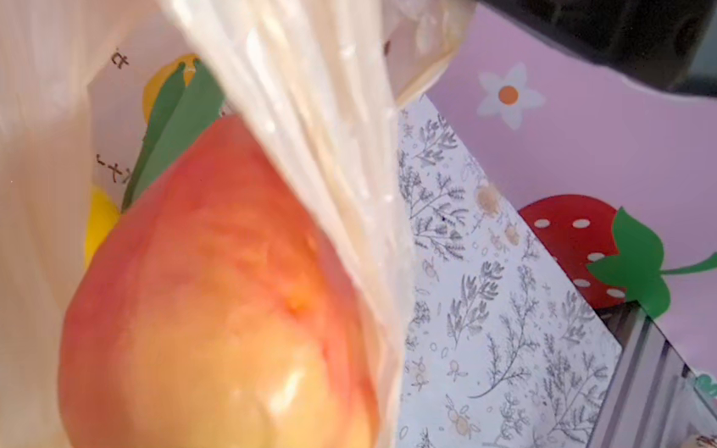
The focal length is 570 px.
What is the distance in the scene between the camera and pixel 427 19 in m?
0.183

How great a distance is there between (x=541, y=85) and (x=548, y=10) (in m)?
0.469

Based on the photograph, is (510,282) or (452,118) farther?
(452,118)

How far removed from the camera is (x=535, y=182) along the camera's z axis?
672mm

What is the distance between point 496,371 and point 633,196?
233 mm

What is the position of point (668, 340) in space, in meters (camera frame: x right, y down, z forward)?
(0.301, 0.115, 0.701)

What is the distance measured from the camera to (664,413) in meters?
0.642

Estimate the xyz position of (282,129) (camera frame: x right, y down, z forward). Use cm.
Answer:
(-1.0, -1.0, 6.8)

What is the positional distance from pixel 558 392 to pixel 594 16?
44.2 cm

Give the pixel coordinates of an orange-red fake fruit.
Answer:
[220, 330]

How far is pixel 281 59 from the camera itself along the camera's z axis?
2.55 inches

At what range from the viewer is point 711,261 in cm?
64.3

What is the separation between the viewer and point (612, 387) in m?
0.607

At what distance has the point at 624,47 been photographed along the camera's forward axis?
0.169 m

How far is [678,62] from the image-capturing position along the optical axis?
5.99 inches

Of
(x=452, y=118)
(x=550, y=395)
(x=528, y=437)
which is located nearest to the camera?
(x=528, y=437)

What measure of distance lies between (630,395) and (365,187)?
0.610 metres
